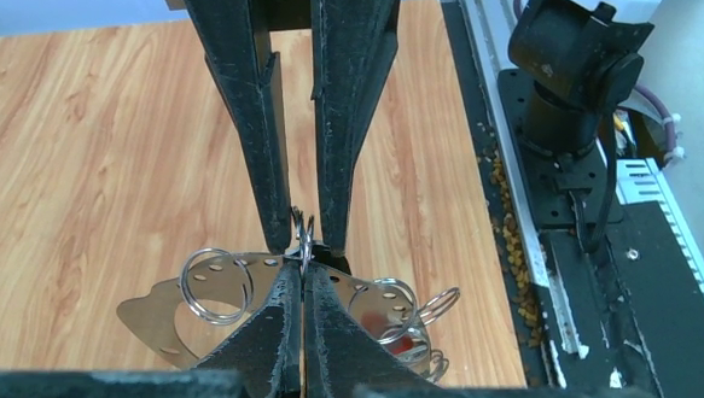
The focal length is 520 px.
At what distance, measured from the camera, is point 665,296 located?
0.402 metres

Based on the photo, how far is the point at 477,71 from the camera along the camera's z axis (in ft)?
1.942

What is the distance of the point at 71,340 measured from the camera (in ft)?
1.307

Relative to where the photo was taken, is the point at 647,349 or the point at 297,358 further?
the point at 647,349

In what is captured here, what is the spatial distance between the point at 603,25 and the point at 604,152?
14.9cm

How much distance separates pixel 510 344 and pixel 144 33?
0.575 meters

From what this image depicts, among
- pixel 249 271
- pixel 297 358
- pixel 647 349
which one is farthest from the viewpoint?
pixel 647 349

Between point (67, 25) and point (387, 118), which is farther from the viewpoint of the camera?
point (67, 25)

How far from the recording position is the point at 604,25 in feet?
1.209

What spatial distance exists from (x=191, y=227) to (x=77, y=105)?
9.68 inches

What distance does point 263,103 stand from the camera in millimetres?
124

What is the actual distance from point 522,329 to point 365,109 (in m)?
0.332

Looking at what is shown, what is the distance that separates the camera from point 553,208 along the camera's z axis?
45.5 cm

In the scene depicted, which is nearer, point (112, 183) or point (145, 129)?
point (112, 183)

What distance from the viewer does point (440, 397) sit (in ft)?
0.111

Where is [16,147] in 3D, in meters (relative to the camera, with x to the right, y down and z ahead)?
(-0.367, -0.056, 0.540)

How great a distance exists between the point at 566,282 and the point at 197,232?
1.020 feet

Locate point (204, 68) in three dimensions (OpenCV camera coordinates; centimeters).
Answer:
(-17.4, -15.4, 60.7)

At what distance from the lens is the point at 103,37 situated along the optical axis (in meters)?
0.661

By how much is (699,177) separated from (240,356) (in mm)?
506

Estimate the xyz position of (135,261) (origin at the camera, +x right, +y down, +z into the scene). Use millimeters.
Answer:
(-191, 55, 443)

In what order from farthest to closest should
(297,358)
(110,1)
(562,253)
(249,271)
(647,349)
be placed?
1. (110,1)
2. (562,253)
3. (647,349)
4. (249,271)
5. (297,358)

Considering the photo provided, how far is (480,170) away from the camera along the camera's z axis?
504 mm
